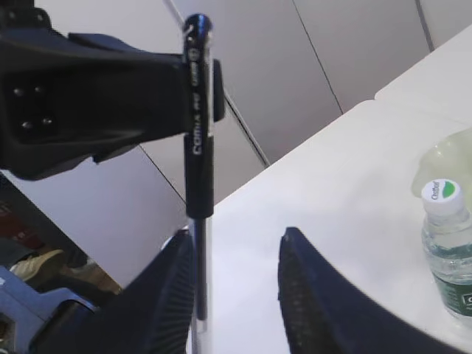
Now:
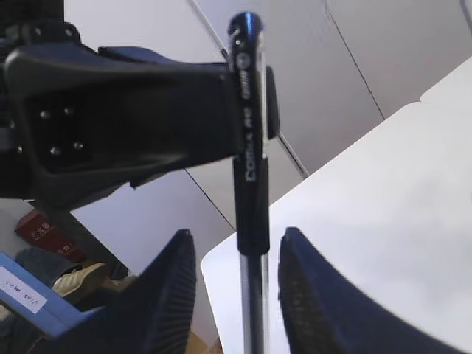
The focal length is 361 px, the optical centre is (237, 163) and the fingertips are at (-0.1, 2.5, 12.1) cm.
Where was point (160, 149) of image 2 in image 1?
[121, 126]
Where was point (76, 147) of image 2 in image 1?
[45, 122]
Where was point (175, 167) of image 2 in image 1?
[135, 142]
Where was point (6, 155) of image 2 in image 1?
out of view
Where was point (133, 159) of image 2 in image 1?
[97, 134]
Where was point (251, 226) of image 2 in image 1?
[197, 194]
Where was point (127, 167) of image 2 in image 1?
[93, 141]
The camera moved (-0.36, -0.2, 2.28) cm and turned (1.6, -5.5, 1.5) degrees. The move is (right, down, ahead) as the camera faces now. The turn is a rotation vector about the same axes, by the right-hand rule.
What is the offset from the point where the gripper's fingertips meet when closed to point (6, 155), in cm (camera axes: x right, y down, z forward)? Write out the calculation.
Match in image 1: out of view, so can't triangulate
Depth ≈ 12.2 cm
Right of the camera = (x - centre x) · depth / focal length = (6 - 237) · 12.2 / 361 = -7.8 cm
Down from the camera = (y - centre y) · depth / focal length = (155 - 163) · 12.2 / 361 = -0.3 cm
From the fingertips = (right, down, depth) - fingertips = (-7.8, -0.3, 12.2) - (-0.1, 2.5, 12.1) = (-7.7, -2.8, 0.1) cm
Between the fingers? no
